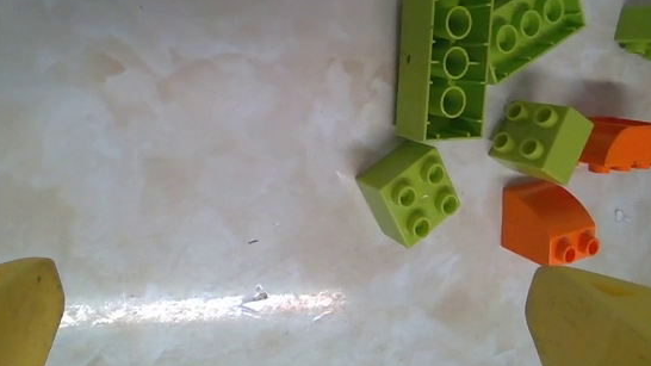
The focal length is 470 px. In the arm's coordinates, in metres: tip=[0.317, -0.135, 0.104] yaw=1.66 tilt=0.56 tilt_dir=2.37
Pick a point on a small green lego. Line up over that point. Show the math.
Small green lego: at (408, 192)
Where the gripper would land: (191, 183)
Error right in the picture ≈ 0.084 m
Error up in the picture ≈ -0.007 m
Picture right, in the arm's axes = (cos(yaw), sin(yaw)) = (cos(1.66), sin(1.66)) = (-0.089, 0.996)
Picture up, in the arm's axes = (-sin(yaw), cos(yaw)) = (-0.996, -0.089)
Move = error right * picture right + error up * picture up = 0.084 * (-0.089, 0.996) + (-0.007) * (-0.996, -0.089) = (-0.001, 0.084) m
Target = tip + move = (0.317, -0.135) + (-0.001, 0.084) = (0.316, -0.051) m
Distance to move = sqrt((-0.001)^2 + 0.084^2) = 0.084 m
Already lined up (within 0.02 m)? 0.084 >= 0.02, so no
